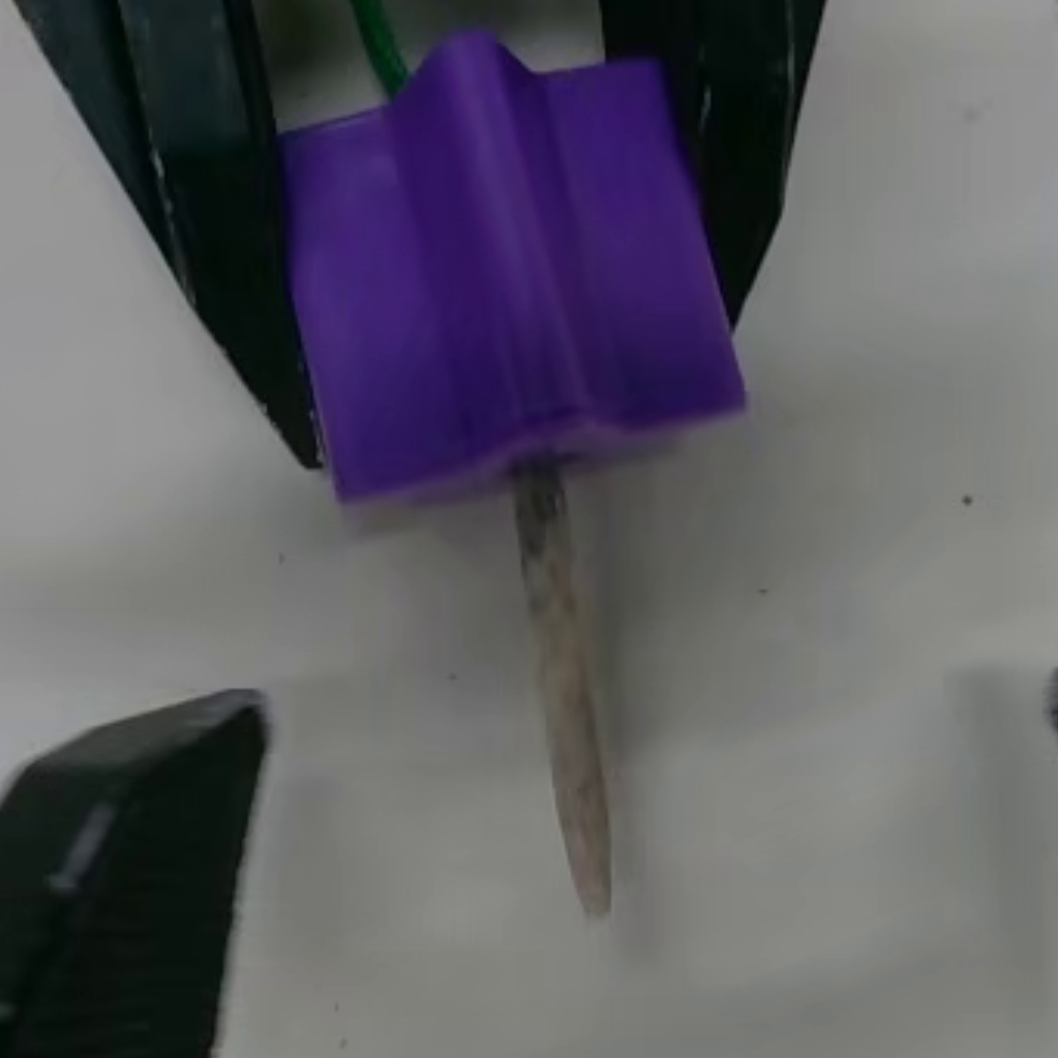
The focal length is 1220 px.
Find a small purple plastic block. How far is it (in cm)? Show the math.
Pixel: (507, 299)
Edges: (442, 47), (542, 454)
Span in the image = √((542 − 442)² + (454 − 47)²) = 419 px
True span ≈ 3.0 cm
Depth = focal length × true span / span in the image = 1220 × 3.0 / 419 = 8.7 cm
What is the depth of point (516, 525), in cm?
11.1
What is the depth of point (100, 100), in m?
0.086
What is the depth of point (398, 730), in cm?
11.0
